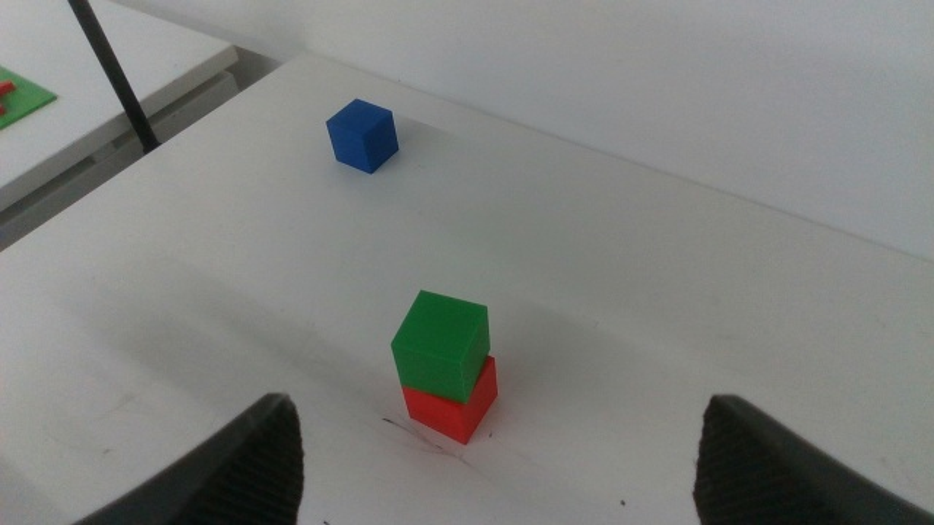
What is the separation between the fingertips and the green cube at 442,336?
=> 30.2 cm
